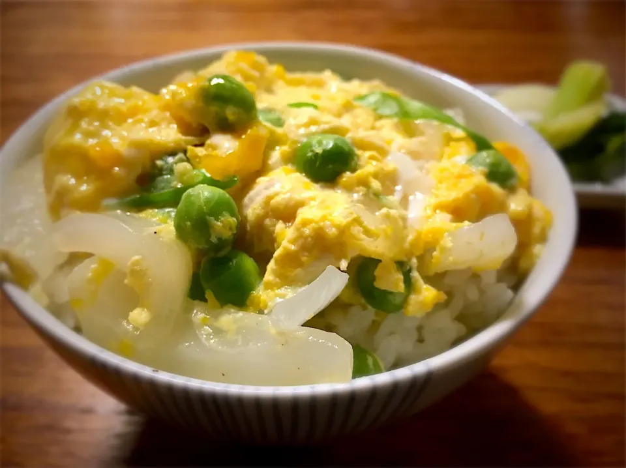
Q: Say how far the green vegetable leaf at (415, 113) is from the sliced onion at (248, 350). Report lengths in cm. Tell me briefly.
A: roughly 6.4 centimetres
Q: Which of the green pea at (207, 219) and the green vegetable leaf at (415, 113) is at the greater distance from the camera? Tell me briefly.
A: The green vegetable leaf is further.
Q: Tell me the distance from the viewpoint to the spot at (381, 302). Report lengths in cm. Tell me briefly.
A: Around 15.4 centimetres.
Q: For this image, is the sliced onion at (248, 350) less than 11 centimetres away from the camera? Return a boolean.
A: False
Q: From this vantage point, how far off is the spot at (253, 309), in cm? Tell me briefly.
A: Roughly 15.1 centimetres.
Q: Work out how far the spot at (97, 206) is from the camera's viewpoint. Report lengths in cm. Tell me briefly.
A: The spot at (97, 206) sits about 16.4 centimetres away.
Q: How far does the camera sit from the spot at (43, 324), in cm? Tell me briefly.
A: I'd say 14.7 centimetres.
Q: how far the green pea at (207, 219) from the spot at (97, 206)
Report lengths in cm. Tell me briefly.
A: Close to 2.5 centimetres.
